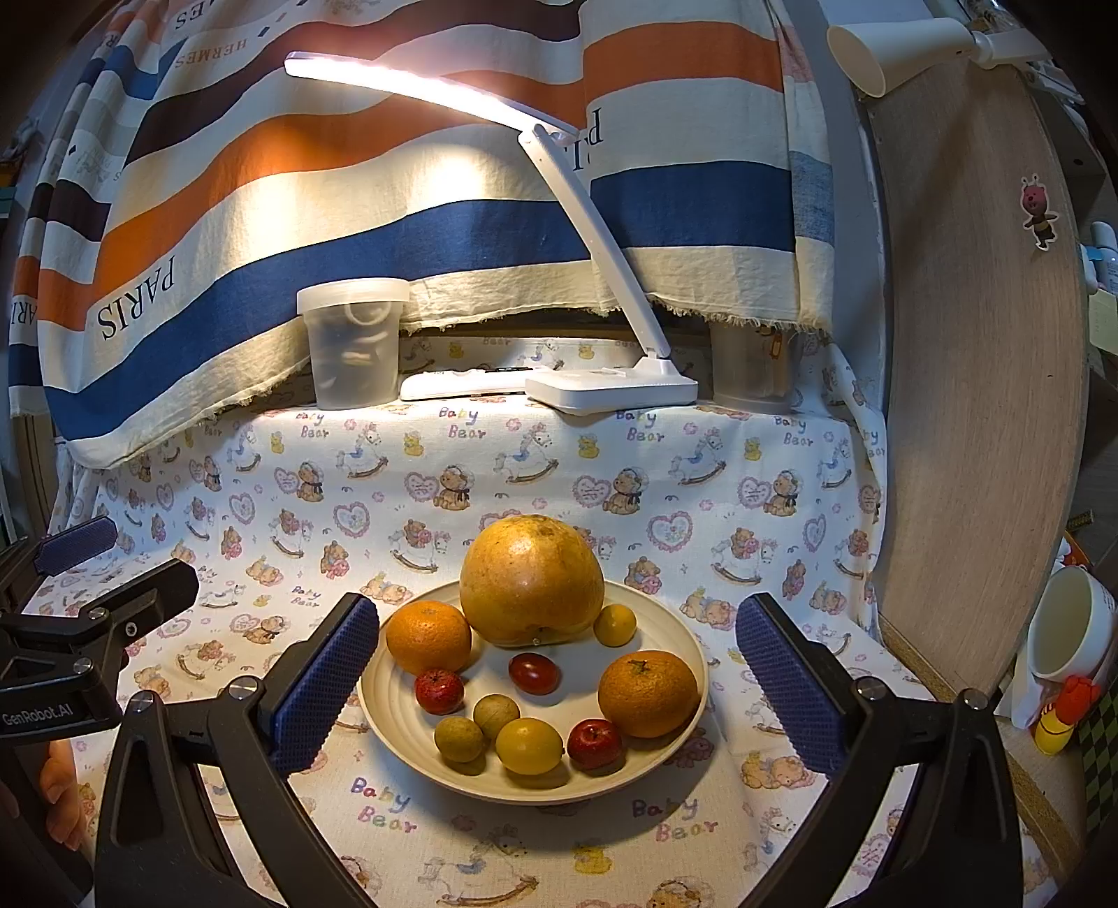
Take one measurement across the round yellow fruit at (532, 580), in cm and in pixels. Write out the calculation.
Physical size ≈ 8.1 cm
Edges: (460, 580), (603, 580)
Apparent size = 603 − 460 = 143 px
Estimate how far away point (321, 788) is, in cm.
13.9
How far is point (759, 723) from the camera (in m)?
0.20
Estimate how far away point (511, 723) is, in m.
0.17
